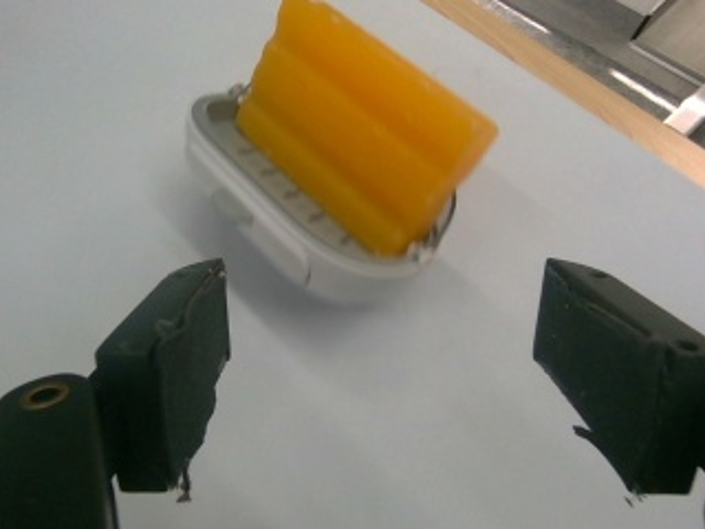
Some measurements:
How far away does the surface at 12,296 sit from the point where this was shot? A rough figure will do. around 22 cm
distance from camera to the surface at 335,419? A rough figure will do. around 21 cm
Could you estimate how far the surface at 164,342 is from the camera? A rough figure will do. around 7 cm
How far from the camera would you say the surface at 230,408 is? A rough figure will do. around 21 cm
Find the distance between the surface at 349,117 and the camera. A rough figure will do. around 20 cm
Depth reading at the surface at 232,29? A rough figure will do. around 32 cm
